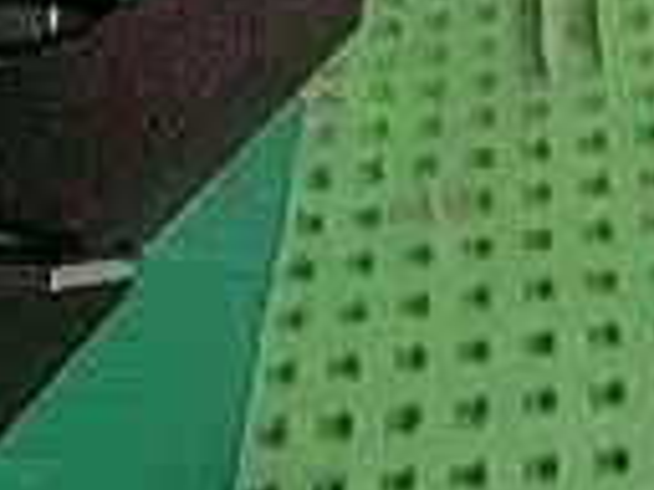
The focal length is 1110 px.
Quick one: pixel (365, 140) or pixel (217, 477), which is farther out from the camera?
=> pixel (365, 140)
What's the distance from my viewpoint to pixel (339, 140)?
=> around 40.6 inches
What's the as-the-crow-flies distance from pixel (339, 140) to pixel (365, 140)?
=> around 1.0 inches
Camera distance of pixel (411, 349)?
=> around 33.9 inches
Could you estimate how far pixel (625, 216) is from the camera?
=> around 34.1 inches
